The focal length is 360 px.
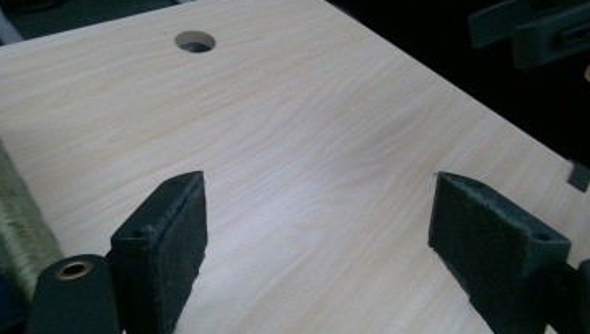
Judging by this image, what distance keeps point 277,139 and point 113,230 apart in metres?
0.17

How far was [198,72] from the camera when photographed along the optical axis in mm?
404

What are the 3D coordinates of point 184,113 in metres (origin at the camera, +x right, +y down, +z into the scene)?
(-0.112, -0.055, 0.360)

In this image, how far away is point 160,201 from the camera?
0.264 ft

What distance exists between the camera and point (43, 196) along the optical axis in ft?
0.90

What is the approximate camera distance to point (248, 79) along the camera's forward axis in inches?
16.30

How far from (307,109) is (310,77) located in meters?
0.06

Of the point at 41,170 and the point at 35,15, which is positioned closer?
the point at 41,170

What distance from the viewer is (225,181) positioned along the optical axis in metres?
0.32

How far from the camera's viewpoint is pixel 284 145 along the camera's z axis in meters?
0.36

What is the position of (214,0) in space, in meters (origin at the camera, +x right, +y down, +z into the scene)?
(-0.117, -0.240, 0.512)

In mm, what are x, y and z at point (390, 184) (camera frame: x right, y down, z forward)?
(95, 18, 355)

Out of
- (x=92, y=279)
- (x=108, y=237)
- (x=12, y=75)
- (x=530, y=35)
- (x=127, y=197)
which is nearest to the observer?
(x=92, y=279)

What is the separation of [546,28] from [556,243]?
18.2 cm

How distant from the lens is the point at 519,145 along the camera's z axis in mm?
441

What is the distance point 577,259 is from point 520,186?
0.290 feet

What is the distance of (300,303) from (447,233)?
18.9cm

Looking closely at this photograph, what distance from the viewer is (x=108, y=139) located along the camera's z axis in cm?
32.0

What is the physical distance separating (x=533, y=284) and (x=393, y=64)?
46.9 centimetres

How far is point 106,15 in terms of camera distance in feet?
5.31

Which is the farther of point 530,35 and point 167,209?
point 530,35

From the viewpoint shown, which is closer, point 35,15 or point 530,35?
point 530,35

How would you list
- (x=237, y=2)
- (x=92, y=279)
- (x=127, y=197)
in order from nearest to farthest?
(x=92, y=279), (x=127, y=197), (x=237, y=2)
